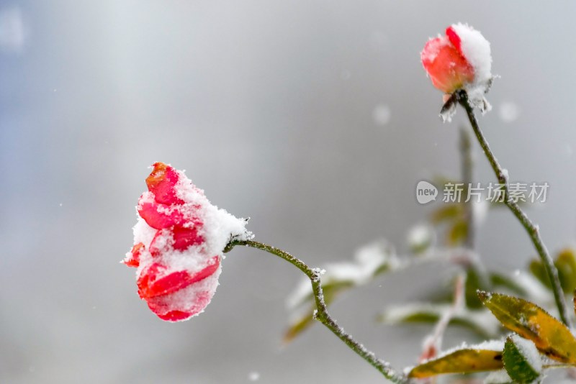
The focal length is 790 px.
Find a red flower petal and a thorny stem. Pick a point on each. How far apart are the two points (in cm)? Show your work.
Red flower petal: pixel (171, 280), depth ≈ 21.3 cm
Thorny stem: pixel (518, 211), depth ≈ 23.5 cm
Gap across the image ≈ 10.3 cm
Depth gap = 23.5 - 21.3 = 2.2 cm
Total distance = sqrt(gap across the image^2 + depth gap^2) = sqrt(10.3^2 + 2.2^2) = 10.5 cm
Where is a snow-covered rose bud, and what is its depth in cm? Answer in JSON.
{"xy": [179, 244], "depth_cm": 21.7}
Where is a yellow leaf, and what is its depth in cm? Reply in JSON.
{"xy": [460, 363], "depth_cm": 22.3}
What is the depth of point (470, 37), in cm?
24.3
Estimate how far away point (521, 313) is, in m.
0.215
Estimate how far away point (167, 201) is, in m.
0.217
